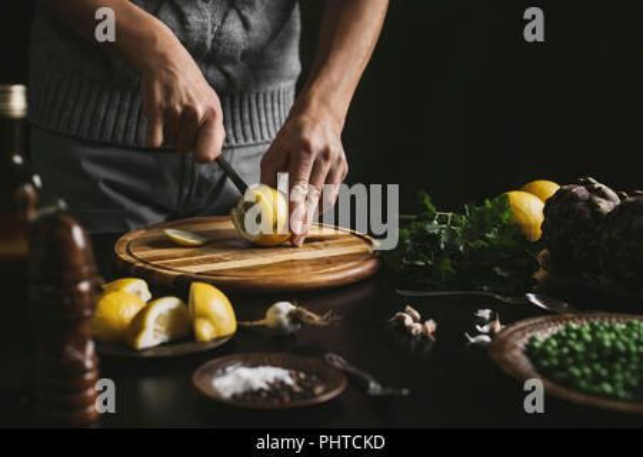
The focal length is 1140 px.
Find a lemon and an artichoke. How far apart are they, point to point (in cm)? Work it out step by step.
Lemon: pixel (159, 323), depth ~ 108.7 cm
Artichoke: pixel (577, 223), depth ~ 133.6 cm
Gap across the image ~ 46.5 cm
Depth gap = 133.6 - 108.7 = 24.9 cm
Total distance = sqrt(gap across the image**2 + depth gap**2) = sqrt(46.5**2 + 24.9**2) = 52.7 cm
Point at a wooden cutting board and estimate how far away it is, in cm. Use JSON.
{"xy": [246, 259], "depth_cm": 144.2}
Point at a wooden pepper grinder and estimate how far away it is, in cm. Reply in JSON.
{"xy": [63, 322], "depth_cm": 94.2}
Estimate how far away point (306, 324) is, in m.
1.193
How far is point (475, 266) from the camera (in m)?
1.359
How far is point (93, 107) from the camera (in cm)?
168.4
